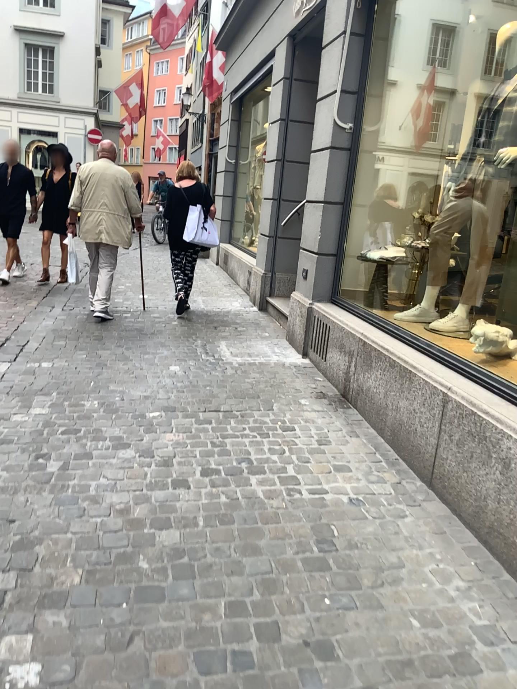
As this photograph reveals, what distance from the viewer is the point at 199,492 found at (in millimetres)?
2574

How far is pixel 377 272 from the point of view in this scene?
484cm

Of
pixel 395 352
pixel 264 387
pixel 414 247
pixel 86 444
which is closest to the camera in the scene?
pixel 86 444

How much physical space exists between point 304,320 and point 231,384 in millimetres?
1101

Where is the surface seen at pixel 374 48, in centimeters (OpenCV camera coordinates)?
(89, -219, 434)

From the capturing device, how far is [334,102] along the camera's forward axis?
171 inches

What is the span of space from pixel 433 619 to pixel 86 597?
115cm

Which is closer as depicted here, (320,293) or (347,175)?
(347,175)

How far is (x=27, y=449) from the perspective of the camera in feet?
9.38

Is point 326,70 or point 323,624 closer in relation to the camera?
point 323,624

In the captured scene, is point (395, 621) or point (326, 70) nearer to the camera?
point (395, 621)

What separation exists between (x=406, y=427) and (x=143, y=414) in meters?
1.51

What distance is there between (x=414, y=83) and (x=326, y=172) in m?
0.98

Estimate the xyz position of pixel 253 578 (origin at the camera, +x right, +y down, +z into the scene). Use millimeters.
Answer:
(-16, 864, 2041)

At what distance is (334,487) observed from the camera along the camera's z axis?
8.87 ft

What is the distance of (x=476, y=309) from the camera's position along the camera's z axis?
3.66 metres

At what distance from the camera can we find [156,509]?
7.92 feet

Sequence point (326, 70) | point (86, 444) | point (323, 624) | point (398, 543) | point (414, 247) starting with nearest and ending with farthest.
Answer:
point (323, 624) → point (398, 543) → point (86, 444) → point (326, 70) → point (414, 247)

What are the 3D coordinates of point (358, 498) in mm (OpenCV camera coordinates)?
(461, 738, 2617)

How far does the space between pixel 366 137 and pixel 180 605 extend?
12.2 ft

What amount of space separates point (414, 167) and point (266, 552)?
355cm

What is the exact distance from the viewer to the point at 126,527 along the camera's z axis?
7.44 feet

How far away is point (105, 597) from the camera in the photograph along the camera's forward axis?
6.19 feet
